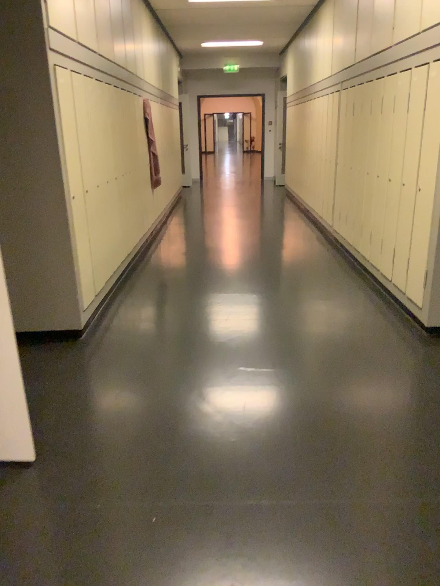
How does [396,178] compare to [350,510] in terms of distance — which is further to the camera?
[396,178]

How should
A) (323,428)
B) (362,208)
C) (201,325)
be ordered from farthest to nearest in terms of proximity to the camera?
(362,208) > (201,325) > (323,428)

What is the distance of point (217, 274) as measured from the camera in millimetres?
4711

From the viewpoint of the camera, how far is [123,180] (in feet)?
15.5

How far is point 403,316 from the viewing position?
11.9ft

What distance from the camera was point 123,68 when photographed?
4594 mm

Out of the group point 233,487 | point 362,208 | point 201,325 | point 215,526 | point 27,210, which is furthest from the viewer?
point 362,208

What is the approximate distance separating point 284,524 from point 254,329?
1.78m

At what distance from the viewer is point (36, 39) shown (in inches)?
110

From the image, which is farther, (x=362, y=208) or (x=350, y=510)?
(x=362, y=208)

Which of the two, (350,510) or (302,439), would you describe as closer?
(350,510)

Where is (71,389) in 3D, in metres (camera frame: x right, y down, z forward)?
(-0.83, 0.58, 2.73)

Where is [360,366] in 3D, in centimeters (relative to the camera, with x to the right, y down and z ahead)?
(85, 48, 293)

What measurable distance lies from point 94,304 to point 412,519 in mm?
2654

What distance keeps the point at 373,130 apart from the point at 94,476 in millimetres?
3662

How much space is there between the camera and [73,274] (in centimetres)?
327

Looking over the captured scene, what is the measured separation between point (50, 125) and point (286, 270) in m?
2.64

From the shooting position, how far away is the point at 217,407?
2541 millimetres

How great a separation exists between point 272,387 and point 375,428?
2.00 ft

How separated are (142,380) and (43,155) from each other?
4.94 feet

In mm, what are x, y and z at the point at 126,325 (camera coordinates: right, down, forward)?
(-692, 287, 3609)

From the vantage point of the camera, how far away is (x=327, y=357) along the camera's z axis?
10.0 ft

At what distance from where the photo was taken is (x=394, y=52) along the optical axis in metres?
3.66
